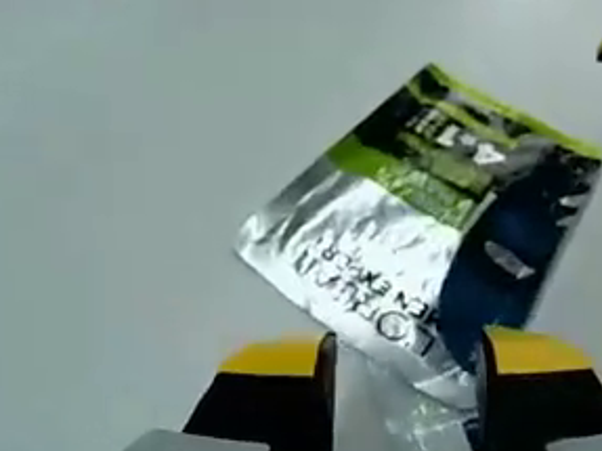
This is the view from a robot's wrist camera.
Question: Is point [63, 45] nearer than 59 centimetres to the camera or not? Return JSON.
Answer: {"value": true}

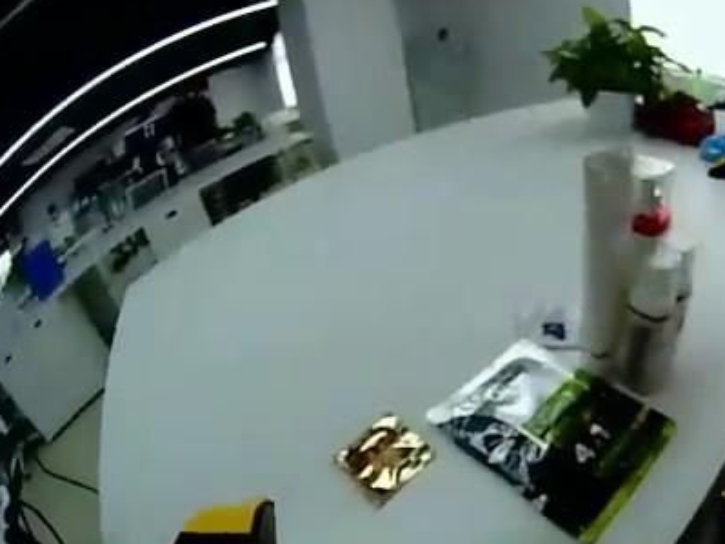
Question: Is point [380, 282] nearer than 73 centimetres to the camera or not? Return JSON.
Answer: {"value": true}

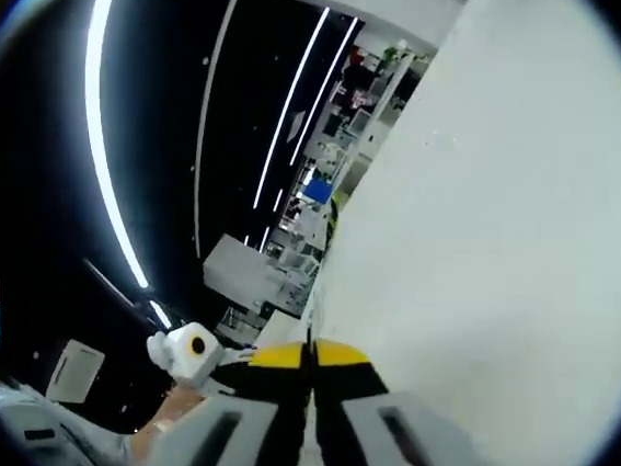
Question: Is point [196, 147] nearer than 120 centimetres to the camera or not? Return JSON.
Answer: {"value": false}

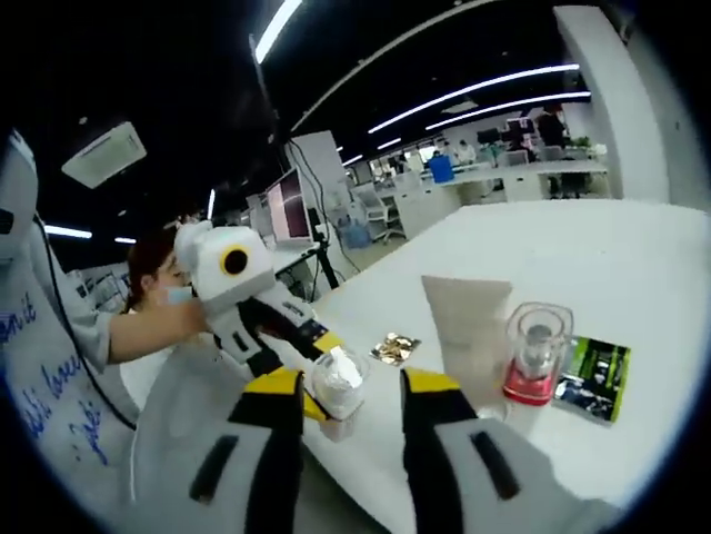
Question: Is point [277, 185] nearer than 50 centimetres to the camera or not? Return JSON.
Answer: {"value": false}

